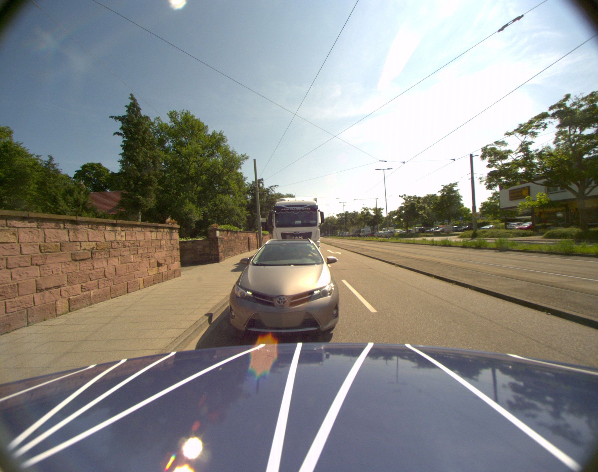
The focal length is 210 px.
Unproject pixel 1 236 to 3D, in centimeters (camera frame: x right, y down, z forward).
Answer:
(-471, 1, 335)

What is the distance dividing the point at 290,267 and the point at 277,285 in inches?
65.1

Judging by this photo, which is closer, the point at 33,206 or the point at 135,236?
the point at 135,236

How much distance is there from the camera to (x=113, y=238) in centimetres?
533

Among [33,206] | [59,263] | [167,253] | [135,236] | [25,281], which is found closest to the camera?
[25,281]

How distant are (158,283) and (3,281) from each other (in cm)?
360

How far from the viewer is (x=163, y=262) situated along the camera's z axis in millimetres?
7147

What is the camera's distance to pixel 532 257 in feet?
31.4

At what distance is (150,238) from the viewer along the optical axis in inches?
262

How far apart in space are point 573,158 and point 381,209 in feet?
163

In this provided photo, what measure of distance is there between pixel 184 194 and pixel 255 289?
27.3m

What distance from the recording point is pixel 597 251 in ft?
26.0

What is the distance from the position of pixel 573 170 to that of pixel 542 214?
11.7 metres

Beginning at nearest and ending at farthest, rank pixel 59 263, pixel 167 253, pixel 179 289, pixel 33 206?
1. pixel 59 263
2. pixel 179 289
3. pixel 167 253
4. pixel 33 206

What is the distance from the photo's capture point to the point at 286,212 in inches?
418

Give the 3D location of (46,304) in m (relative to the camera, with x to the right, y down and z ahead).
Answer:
(-4.63, 1.25, 3.86)

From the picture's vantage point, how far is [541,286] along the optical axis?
540 centimetres

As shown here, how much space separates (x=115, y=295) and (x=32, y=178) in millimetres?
35799

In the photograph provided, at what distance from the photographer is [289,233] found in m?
10.6

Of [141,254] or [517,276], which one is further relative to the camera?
[517,276]

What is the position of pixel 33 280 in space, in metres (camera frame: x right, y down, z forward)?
(-4.67, 0.78, 3.71)

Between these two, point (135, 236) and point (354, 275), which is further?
point (354, 275)

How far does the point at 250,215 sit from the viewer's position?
3175 centimetres
